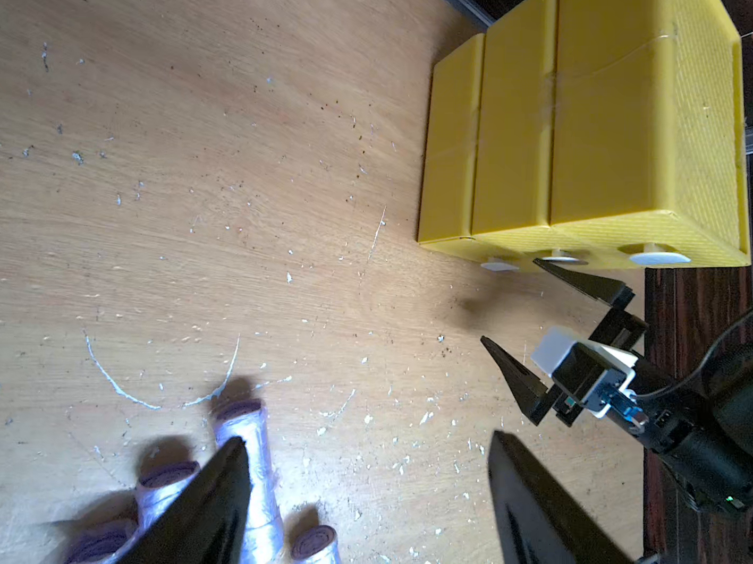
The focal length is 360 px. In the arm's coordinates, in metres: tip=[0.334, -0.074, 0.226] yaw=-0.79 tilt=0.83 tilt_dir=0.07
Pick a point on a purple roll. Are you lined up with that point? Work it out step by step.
Purple roll: pixel (172, 480)
Spot straight below the gripper: (200, 352)
Offset right in the image ≈ -0.046 m
Offset up in the image ≈ 0.003 m
Image right, in the arm's axes = (cos(yaw), sin(yaw)) = (cos(-0.79), sin(-0.79)) = (0.704, -0.710)
Image up, in the arm's axes = (-sin(yaw), cos(yaw)) = (0.710, 0.704)
Move = offset right · image right + offset up · image up = -0.046 · (0.704, -0.710) + 0.003 · (0.710, 0.704) = (-0.030, 0.035) m
Target = tip + move = (0.334, -0.074) + (-0.030, 0.035) = (0.304, -0.039) m
Distance to move = √((-0.030)² + 0.035²) = 0.046 m
Lined up (within 0.02 m)? 0.046 ≥ 0.02, so no
